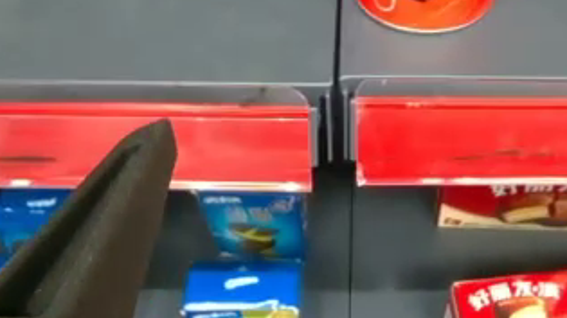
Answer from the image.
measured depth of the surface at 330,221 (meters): 0.670
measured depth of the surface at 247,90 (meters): 0.255
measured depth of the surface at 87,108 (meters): 0.262
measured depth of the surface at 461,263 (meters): 0.620
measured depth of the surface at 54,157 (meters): 0.273
